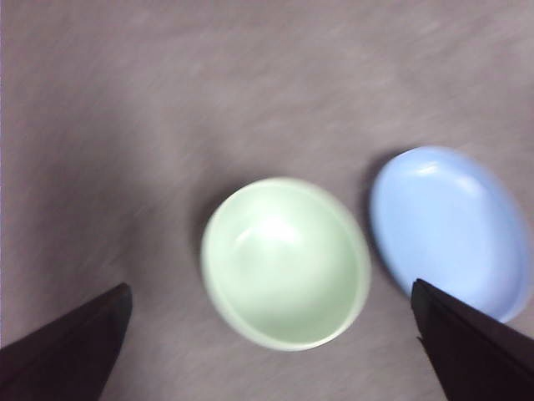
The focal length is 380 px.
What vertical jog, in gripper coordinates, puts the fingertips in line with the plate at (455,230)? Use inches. Shift 4.4 in down.
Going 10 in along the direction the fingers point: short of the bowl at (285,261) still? Nope
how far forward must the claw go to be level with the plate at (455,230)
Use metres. About 0.287 m along the axis.
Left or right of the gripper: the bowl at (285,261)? right
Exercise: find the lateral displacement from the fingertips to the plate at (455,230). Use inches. 8.0 in right, more or less.
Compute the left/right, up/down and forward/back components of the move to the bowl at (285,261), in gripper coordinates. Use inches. It's 0.4 in right, 4.3 in down and 8.3 in forward in the gripper's frame.
